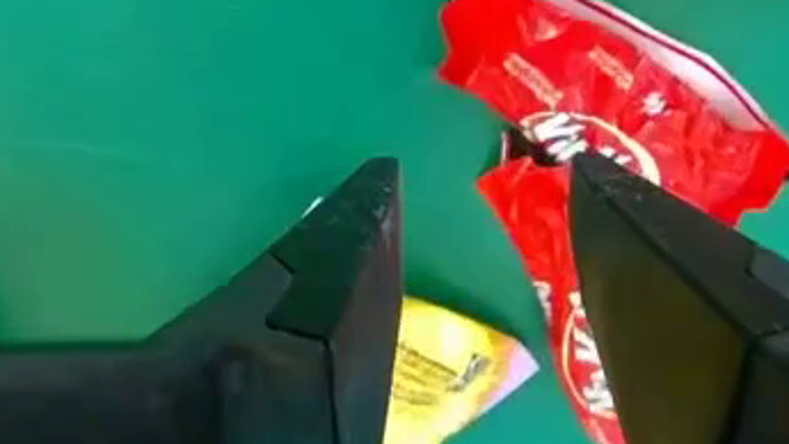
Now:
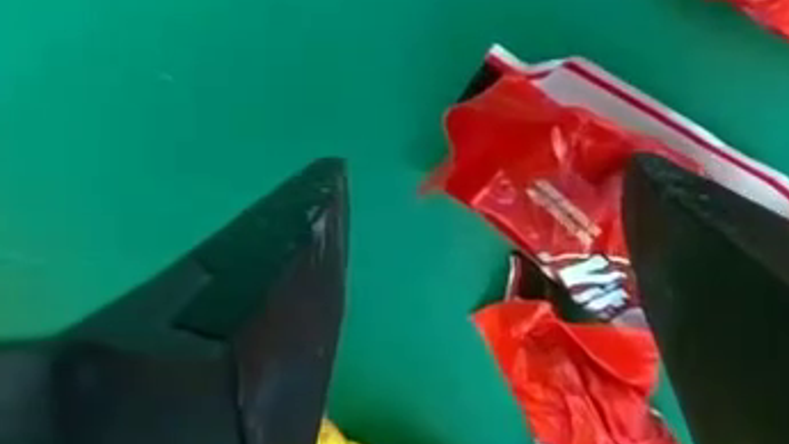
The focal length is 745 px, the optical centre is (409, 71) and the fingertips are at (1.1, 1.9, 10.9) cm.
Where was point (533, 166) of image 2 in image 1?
[507, 44]
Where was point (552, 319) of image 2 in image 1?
[534, 168]
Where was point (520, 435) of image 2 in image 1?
[521, 278]
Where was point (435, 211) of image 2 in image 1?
[441, 95]
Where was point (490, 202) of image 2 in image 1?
[479, 81]
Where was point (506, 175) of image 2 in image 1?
[488, 56]
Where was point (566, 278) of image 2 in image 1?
[540, 134]
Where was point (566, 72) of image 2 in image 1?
out of view
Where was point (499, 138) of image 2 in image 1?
[480, 27]
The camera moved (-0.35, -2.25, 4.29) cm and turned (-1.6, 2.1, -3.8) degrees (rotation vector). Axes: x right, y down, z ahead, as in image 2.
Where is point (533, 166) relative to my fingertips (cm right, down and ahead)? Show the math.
In image 1: (507, 44)
Lens distortion: small
Without the rotation = (507, 44) rotated by (1.6, -2.1, 3.8) degrees = (482, 29)
Disparity in y = 29 - 166 = -137 px
Pixels from centre = 29 - 71 = -42 px
Depth = (focal length * move down - pixels from centre * move ahead) / disparity = (745 * (-2.25) - (-42) * 4.29) / (-137) = (-1676.25 - (-180.18)) / (-137) = -1496.07 / (-137) = 10.9 cm
Right of the camera = (x - centre x) * depth / focal length = (533 - 409) * 10.9 / 745 = 1.8 cm
Down from the camera = (y - centre y) * depth / focal length = (166 - 71) * 10.9 / 745 = 1.4 cm
Offset = (right, down, depth) - fingertips = (1.8, 1.4, 10.9) - (1.1, 1.9, 10.9) = (0.7, -0.5, 0.0) cm
Would the fingertips close on that exact spot? yes
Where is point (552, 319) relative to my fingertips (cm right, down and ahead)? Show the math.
In image 1: (534, 168)
Lens distortion: small
Without the rotation = (534, 168) rotated by (1.6, -2.1, 3.8) degrees = (500, 154)
Disparity in y = 154 - 319 = -165 px
Pixels from centre = 154 - 71 = 83 px
Depth = (focal length * move down - pixels from centre * move ahead) / disparity = (745 * (-2.25) - 83 * 4.29) / (-165) = (-1676.25 - 356.07) / (-165) = -2032.32 / (-165) = 12.3 cm
Right of the camera = (x - centre x) * depth / focal length = (552 - 409) * 12.3 / 745 = 2.4 cm
Down from the camera = (y - centre y) * depth / focal length = (319 - 71) * 12.3 / 745 = 4.1 cm
Offset = (right, down, depth) - fingertips = (2.4, 4.1, 12.3) - (1.1, 1.9, 10.9) = (1.3, 2.2, 1.4) cm
Would the fingertips close on that exact spot? no
